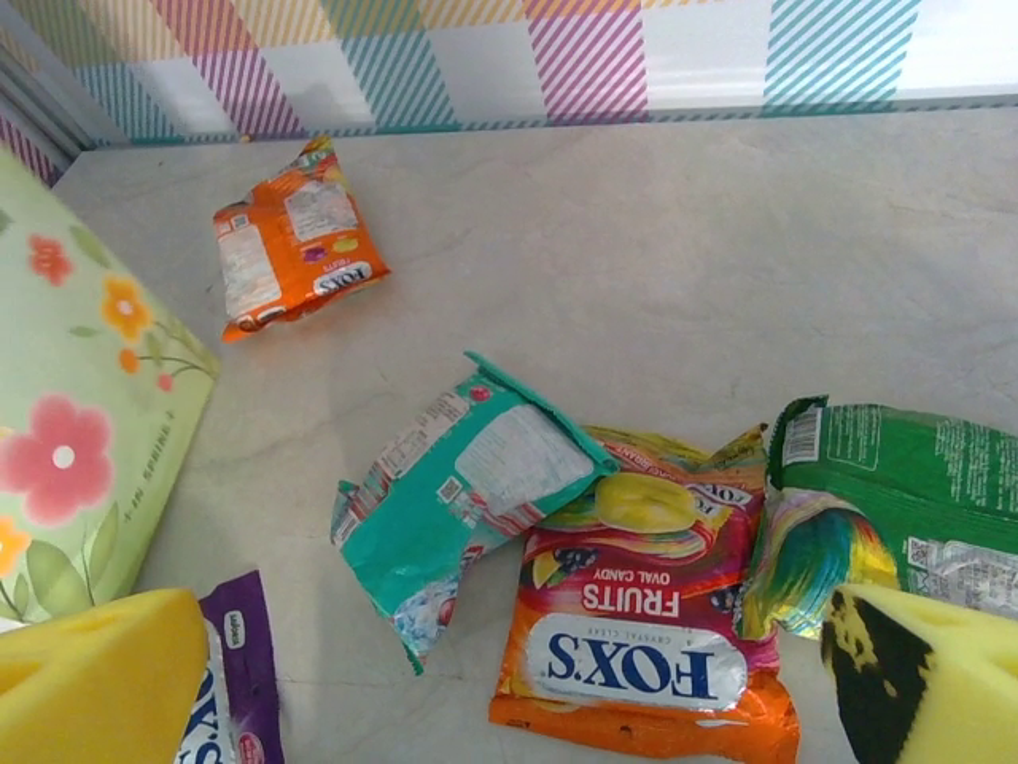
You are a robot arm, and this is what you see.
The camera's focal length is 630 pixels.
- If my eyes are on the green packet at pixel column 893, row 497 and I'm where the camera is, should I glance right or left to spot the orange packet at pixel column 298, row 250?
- Left
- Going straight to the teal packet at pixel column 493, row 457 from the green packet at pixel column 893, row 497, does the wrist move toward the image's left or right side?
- Left
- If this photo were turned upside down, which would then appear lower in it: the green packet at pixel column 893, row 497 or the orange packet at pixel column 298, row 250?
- The orange packet
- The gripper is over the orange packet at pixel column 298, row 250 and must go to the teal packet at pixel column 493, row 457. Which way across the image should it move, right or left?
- Right
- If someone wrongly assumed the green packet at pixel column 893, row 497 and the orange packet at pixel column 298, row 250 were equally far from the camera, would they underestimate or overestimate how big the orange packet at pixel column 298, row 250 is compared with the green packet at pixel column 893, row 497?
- Underestimate
